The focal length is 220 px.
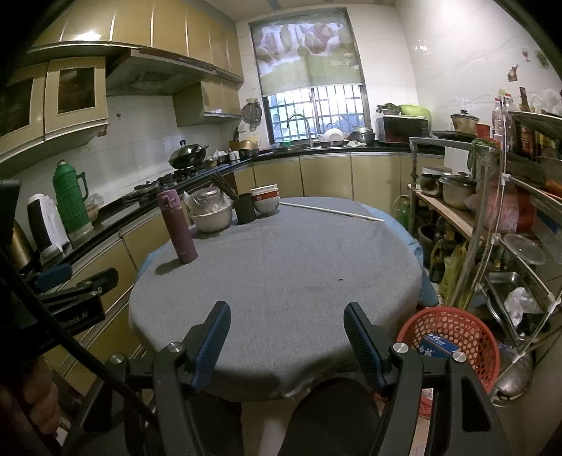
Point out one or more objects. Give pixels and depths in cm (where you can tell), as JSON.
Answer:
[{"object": "red mesh basket", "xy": [455, 339]}, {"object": "dark stool", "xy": [333, 413], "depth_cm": 22.8}]

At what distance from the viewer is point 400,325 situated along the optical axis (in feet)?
1.222

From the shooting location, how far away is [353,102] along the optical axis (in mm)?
1936

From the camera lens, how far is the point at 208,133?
200.1 cm

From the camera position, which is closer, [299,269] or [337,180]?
[299,269]

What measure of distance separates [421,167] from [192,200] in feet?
5.604

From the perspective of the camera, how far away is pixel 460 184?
651 millimetres

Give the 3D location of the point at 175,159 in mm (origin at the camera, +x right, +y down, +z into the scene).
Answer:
(-761, -626, 1301)

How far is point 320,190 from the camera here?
5.818 feet

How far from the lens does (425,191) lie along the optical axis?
2.990ft

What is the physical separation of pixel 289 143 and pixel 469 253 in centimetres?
205.1

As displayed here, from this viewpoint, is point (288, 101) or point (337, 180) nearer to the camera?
point (337, 180)

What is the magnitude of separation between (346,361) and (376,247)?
1.056 ft

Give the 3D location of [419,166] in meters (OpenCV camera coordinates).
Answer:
(1.122, -0.678, 1.442)

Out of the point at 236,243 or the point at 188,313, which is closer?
the point at 188,313

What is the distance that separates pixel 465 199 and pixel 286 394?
2.839 ft

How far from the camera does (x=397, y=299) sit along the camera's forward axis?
36.1 centimetres

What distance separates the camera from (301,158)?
1.686m
